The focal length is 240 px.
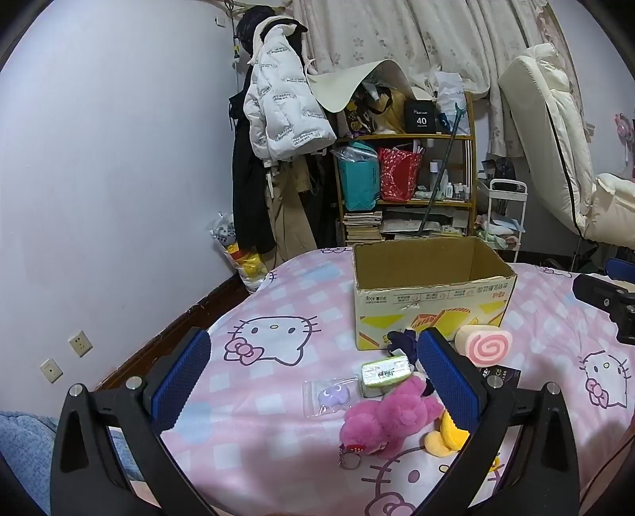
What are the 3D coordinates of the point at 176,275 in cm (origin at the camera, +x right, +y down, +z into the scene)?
(-66.9, 8.3, 105.4)

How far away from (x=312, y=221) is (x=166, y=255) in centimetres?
76.1

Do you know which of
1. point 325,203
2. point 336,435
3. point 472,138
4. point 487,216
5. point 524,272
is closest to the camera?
point 336,435

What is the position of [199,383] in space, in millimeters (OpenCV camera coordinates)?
(-180, 196, 319)

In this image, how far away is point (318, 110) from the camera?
2.786ft

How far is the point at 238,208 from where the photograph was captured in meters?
1.116

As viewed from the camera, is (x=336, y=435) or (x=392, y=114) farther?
(x=392, y=114)

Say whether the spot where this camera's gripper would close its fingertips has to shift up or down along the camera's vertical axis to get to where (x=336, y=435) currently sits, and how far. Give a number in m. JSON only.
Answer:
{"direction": "down", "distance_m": 0.170}

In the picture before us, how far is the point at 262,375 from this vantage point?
32.6 centimetres

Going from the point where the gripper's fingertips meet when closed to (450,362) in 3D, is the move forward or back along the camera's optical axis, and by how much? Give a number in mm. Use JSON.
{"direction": "back", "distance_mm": 56}

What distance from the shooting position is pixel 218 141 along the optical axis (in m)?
1.161

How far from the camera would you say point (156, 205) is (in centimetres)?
92.2

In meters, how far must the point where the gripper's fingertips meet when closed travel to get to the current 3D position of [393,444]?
0.196

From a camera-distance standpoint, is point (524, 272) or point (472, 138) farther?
point (472, 138)

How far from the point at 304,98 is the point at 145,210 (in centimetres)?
82.0

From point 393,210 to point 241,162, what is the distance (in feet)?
2.593

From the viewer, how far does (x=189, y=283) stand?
1128 millimetres

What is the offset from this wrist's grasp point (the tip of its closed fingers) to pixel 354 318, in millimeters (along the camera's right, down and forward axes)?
(70, 68, 280)

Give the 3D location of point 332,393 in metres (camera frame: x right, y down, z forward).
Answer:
(0.024, 0.172, 0.279)

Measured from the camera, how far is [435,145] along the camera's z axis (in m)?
1.148

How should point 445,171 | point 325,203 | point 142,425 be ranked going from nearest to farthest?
point 142,425, point 445,171, point 325,203

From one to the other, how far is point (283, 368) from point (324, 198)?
44.28 inches

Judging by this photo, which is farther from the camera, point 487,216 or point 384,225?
point 384,225

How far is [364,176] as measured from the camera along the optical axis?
3.513 feet

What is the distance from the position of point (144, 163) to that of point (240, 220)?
0.549 m

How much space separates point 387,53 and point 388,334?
1.522m

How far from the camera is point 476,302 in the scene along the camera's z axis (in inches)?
11.20
